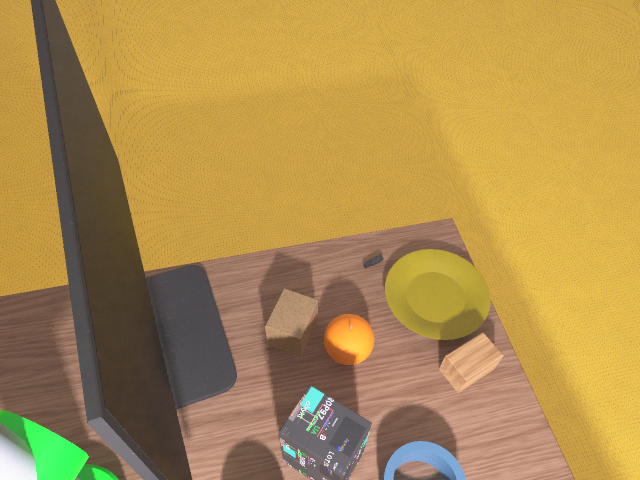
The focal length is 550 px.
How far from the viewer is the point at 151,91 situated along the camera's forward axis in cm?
222.8

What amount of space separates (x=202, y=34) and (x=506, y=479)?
2285 millimetres

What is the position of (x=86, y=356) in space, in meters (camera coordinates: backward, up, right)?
(-0.310, -0.066, -0.132)

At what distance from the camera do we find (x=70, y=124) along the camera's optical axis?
1.580ft

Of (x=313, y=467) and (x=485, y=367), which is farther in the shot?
(x=485, y=367)

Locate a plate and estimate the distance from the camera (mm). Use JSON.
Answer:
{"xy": [437, 294], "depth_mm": 852}

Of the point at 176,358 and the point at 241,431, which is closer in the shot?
the point at 241,431

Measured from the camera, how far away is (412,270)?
2.861ft

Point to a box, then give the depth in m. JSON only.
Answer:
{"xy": [323, 437], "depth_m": 0.602}

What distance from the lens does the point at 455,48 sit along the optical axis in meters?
2.437

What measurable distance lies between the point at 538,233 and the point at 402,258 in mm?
1130

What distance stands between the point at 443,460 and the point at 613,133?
6.197ft

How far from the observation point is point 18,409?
2.426ft

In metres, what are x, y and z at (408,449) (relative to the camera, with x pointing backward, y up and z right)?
(-0.671, -0.256, 0.108)

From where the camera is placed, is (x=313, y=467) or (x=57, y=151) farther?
(x=313, y=467)

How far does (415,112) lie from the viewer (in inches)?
85.82

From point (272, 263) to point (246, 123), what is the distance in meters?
1.348

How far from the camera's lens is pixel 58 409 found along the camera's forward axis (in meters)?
0.740

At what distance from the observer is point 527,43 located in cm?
246.8
